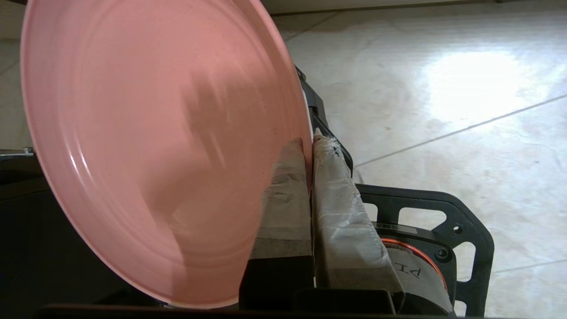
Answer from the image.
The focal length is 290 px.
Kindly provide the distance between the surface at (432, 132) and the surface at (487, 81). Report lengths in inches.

That's roughly 5.2 in.

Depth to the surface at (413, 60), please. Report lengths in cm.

Roughly 57.2 cm from the viewpoint.

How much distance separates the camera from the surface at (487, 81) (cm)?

The depth is 54.1 cm.

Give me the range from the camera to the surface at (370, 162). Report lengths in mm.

Roughly 648 mm from the viewpoint.

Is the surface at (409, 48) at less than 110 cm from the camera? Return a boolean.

true

